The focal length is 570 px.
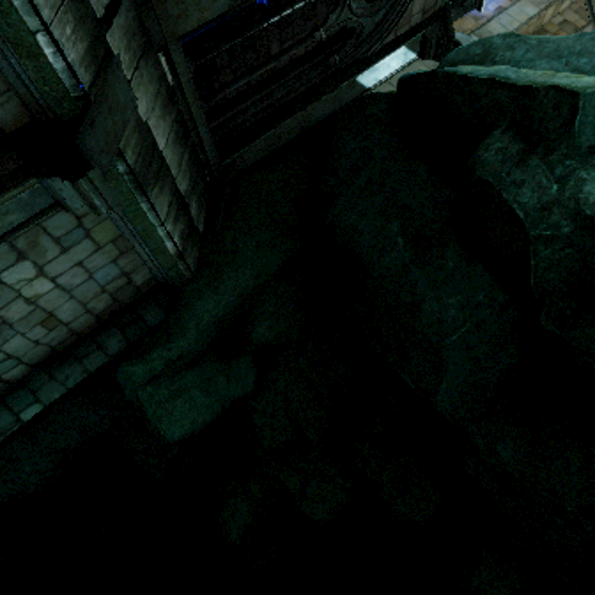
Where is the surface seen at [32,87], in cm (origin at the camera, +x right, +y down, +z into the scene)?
(-220, -179, 482)

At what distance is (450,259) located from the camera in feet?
21.9

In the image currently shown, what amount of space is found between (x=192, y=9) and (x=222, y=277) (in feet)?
13.3

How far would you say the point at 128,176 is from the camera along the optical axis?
6.31m

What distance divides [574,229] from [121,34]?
16.0ft

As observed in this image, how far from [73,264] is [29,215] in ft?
6.49

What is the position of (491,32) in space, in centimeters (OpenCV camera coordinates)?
(536, -732, 1420)

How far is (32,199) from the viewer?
5.25 metres

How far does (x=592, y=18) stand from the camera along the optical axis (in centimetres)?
1509

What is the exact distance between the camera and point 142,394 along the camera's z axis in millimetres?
9218

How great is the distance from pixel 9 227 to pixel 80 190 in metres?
0.79

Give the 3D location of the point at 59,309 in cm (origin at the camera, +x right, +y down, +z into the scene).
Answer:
(-301, 6, 787)

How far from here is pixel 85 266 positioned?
24.7 feet

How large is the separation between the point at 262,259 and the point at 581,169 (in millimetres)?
4988

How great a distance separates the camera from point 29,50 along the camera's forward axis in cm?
444

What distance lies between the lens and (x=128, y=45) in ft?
18.3

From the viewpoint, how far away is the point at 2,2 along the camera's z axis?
4021 millimetres
